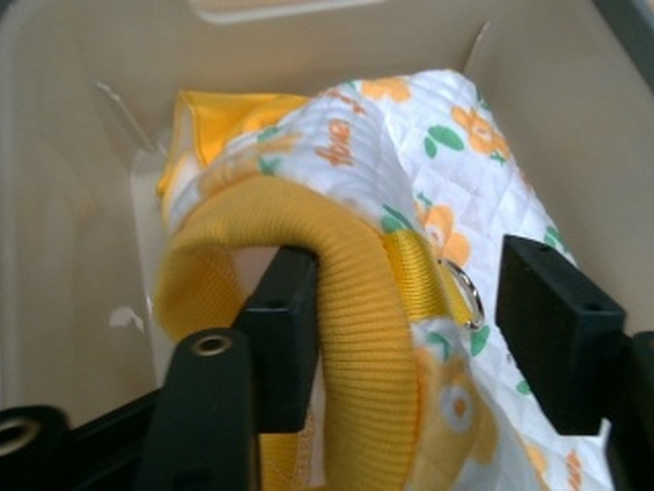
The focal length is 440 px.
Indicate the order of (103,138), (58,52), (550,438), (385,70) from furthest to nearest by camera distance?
(385,70), (103,138), (58,52), (550,438)

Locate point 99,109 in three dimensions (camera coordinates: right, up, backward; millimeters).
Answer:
(-86, 52, -175)

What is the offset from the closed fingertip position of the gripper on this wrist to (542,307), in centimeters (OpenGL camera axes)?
(1.9, -0.5, 3.2)

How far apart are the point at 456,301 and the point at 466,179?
4.5 cm

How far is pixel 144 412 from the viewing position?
6.6cm

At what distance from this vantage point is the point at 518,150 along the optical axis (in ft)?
0.661

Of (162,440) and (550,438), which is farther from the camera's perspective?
(550,438)

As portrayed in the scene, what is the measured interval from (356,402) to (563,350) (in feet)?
0.126

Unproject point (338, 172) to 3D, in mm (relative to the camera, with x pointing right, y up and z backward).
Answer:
(3, 18, -108)

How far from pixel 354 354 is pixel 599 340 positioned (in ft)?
0.140

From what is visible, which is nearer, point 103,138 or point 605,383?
point 605,383

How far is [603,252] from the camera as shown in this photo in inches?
6.47

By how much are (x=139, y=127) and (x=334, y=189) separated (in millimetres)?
129

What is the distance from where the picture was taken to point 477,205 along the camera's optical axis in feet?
0.517

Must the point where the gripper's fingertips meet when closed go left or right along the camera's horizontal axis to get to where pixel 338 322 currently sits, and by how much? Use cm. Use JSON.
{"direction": "left", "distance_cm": 1.9}

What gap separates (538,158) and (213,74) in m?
0.146

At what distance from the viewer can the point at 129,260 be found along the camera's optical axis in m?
0.175

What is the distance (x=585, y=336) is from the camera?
0.224 ft

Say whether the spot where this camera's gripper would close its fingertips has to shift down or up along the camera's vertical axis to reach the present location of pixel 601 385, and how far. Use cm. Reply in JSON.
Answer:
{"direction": "down", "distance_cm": 1.7}

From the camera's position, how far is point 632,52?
13.4 centimetres

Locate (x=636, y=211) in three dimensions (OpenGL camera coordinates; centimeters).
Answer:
(10.9, 1.2, -14.5)

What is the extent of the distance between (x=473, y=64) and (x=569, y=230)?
0.295ft

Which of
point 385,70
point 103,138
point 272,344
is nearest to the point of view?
point 272,344

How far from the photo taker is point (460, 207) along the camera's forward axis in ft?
0.519

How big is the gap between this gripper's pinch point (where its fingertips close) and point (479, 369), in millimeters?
62

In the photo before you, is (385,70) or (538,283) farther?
(385,70)

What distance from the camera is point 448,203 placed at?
15.9 centimetres
